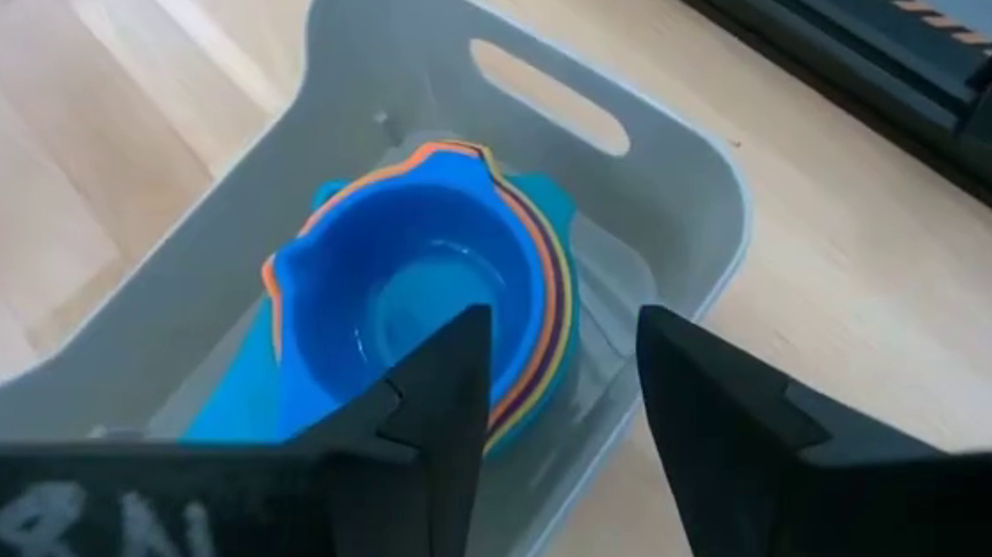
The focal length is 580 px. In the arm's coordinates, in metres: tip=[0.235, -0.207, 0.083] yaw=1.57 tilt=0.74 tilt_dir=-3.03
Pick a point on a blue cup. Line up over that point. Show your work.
Blue cup: at (410, 326)
Spot straight below the gripper: (565, 368)
Gap right in the picture ≈ -0.042 m
Gap up in the picture ≈ 0.014 m
Picture right, in the arm's axes = (cos(yaw), sin(yaw)) = (cos(1.57), sin(1.57)) = (0.001, 1.000)
Picture up, in the arm's axes = (-sin(yaw), cos(yaw)) = (-1.000, 0.001)
Move = gap right × picture right + gap up × picture up = -0.042 × (0.001, 1.000) + 0.014 × (-1.000, 0.001) = (-0.014, -0.042) m
Target = tip + move = (0.235, -0.207) + (-0.014, -0.042) = (0.221, -0.249) m
Distance to move = √((-0.014)² + (-0.042)²) = 0.044 m
Lined up before moving (within 0.02 m)? 0.044 ≥ 0.02, so no
